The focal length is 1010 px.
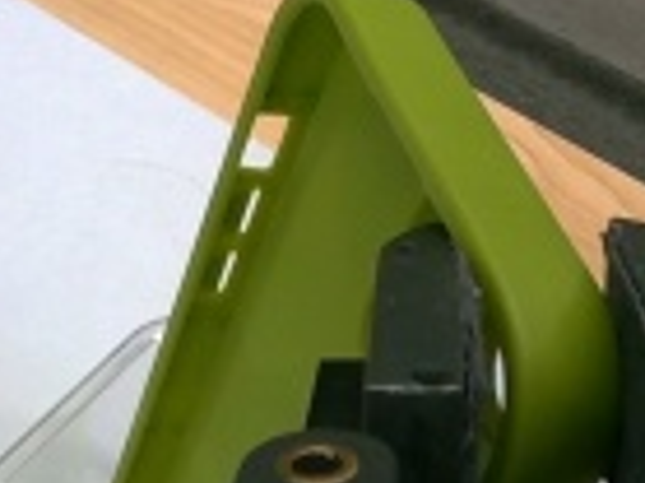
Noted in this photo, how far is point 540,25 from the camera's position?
1437mm

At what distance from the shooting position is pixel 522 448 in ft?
0.285

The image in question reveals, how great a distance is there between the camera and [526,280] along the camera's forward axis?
9.3cm

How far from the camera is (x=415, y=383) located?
0.075m

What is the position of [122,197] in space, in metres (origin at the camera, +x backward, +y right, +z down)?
(-0.313, -0.058, -0.013)

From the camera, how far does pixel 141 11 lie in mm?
403

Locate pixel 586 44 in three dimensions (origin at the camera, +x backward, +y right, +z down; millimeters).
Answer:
(-1423, 385, -285)

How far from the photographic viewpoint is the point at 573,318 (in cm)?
9.2

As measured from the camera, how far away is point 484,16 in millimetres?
1439

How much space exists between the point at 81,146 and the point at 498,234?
247 mm

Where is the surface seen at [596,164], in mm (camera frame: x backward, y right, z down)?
(-374, 105, -29)

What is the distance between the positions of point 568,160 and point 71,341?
19.4cm

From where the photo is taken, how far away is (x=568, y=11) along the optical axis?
1465 millimetres

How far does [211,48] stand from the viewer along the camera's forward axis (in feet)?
1.289
